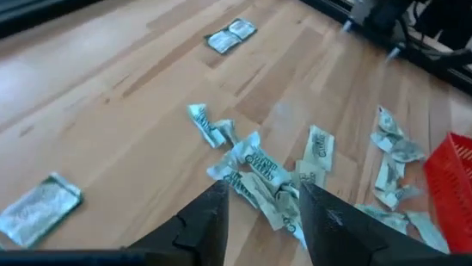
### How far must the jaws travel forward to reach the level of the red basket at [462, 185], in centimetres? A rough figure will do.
I'd say 17 centimetres.

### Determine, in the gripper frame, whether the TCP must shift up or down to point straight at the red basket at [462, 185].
Shift down.

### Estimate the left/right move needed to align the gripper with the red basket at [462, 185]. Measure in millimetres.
From here, 226 millimetres to the right.

